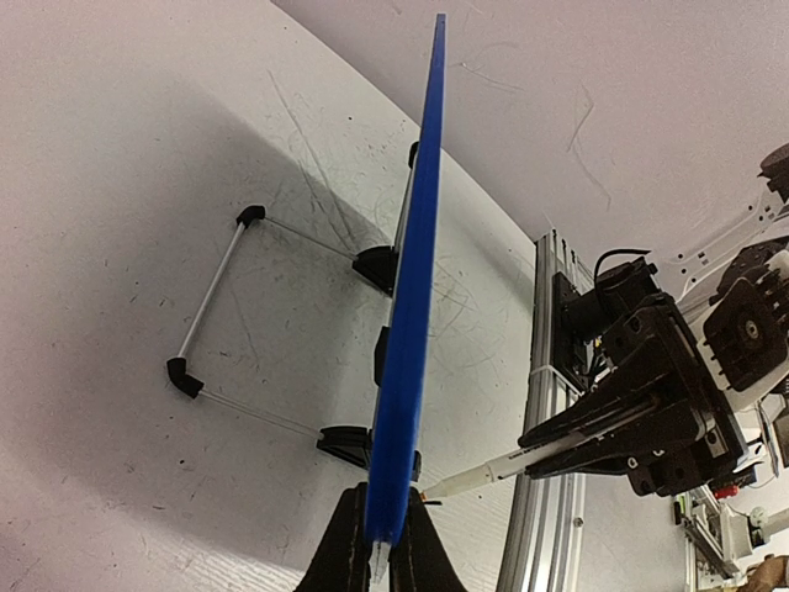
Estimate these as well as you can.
[request] Could you tell me how far to the left or right the marker located at (508, 465) is from the fingers?
[A] right by 5 cm
[B] left by 5 cm
[reply] [A] right by 5 cm
[request] Tell me how to nudge the arm so it's aiming right at the blue strip located at (396, 434).
[A] right by 0 cm, then up by 4 cm
[B] right by 0 cm, then down by 4 cm
[reply] [A] right by 0 cm, then up by 4 cm
[request] How far ahead, along the approach direction, is the marker located at (508, 465) from the gripper fingers?
[A] 11 cm
[B] 5 cm
[C] 47 cm
[D] 23 cm
[reply] [B] 5 cm
[request] Find the depth of the blue strip located at (396, 434).
[A] 12 cm
[B] 6 cm
[reply] [B] 6 cm
